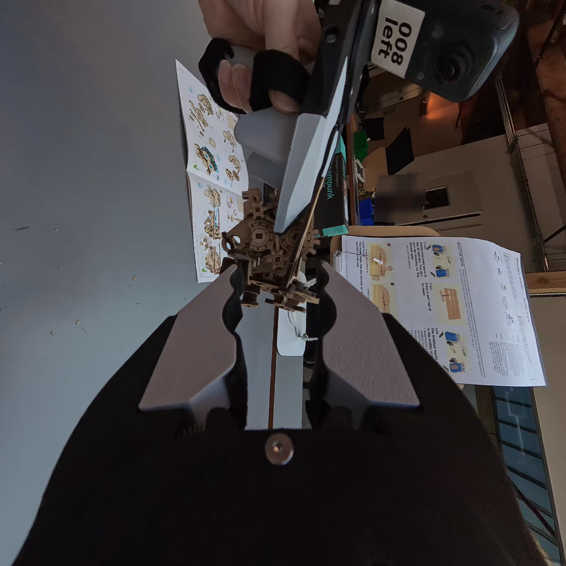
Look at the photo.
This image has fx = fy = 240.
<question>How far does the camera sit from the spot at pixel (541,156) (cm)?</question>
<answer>approx. 373.1 cm</answer>
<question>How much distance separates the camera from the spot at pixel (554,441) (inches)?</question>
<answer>approx. 109.9 in</answer>
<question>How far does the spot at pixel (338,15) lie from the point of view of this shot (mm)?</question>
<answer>approx. 120 mm</answer>
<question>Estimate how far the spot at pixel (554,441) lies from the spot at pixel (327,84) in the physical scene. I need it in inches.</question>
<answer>approx. 180.7 in</answer>
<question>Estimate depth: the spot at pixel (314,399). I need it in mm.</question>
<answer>approx. 368 mm</answer>
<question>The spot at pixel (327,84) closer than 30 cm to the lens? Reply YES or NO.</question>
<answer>YES</answer>
